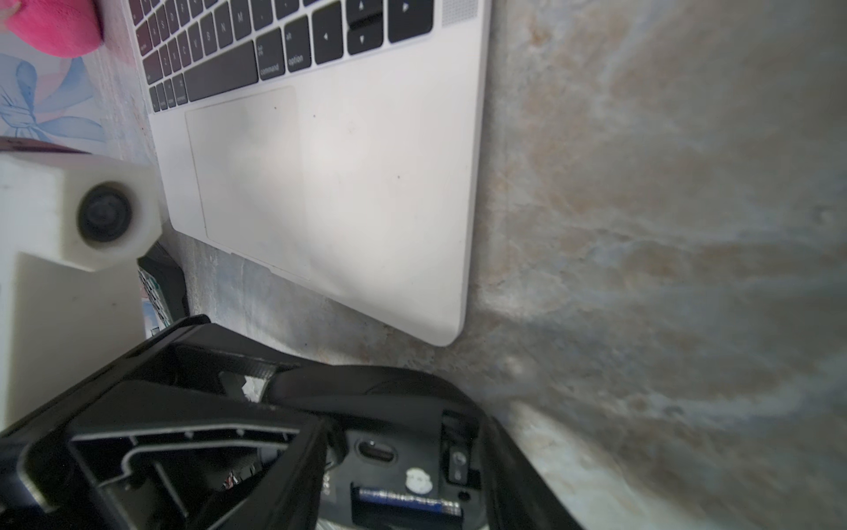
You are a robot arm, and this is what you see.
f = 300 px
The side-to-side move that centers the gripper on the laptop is 1.5 inches to the left.
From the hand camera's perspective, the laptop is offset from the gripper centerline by 3.4 inches up.
